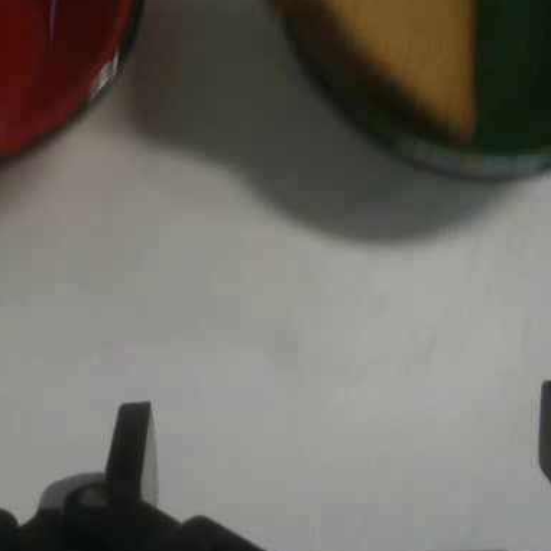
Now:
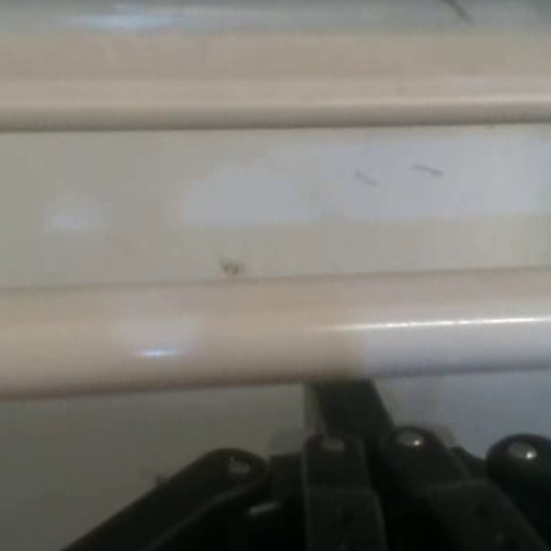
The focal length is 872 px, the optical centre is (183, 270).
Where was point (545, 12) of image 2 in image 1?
out of view
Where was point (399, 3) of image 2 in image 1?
out of view
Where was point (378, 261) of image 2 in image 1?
out of view
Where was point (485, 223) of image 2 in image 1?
out of view
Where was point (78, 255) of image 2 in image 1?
out of view
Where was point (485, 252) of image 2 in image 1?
out of view
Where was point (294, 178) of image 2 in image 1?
out of view
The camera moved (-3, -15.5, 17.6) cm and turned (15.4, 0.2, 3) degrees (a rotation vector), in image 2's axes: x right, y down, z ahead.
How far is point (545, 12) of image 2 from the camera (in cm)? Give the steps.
In image 1: out of view, so can't triangulate
Depth ≈ 36.6 cm
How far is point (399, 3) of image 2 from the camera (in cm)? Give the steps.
In image 1: out of view, so can't triangulate
Depth ≈ 36.1 cm
